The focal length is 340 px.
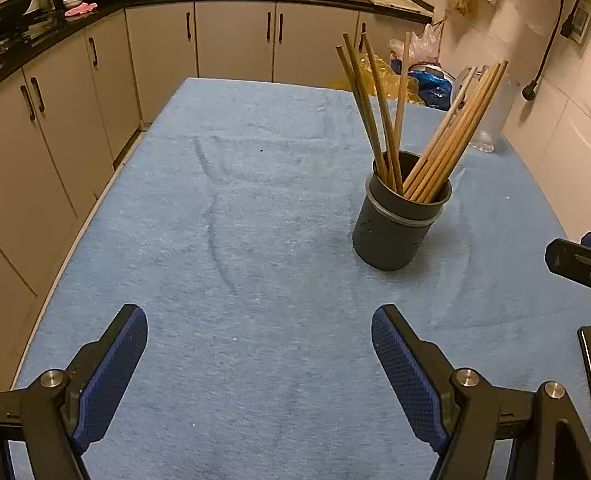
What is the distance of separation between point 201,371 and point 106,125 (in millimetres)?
1418

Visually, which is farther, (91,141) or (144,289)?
(91,141)

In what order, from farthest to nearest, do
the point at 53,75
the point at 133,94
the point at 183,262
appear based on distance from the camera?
the point at 133,94 → the point at 53,75 → the point at 183,262

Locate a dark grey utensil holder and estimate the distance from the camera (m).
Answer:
[399,226], 0.299 m

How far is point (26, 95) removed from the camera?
27.52 inches

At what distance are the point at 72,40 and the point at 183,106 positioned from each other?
84.1cm

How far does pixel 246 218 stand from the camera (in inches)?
14.67

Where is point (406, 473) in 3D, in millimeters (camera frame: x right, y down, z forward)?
(95, 189, 212)

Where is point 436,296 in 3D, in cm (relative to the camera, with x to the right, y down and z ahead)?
(15.2, 6.1, 33.3)

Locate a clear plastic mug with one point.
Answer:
(494, 111)

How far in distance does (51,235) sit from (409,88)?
131.1cm

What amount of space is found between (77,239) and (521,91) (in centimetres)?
162.4

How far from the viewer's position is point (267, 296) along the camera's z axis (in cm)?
31.1

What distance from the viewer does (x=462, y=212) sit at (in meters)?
0.43

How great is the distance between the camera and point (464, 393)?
0.233 ft

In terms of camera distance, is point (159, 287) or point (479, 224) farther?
point (479, 224)

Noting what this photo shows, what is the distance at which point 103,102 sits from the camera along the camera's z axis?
118.6 cm

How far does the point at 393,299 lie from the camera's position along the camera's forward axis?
325 mm

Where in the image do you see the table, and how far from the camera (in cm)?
[240, 269], 32.7 cm

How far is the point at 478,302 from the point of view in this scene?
0.33 metres
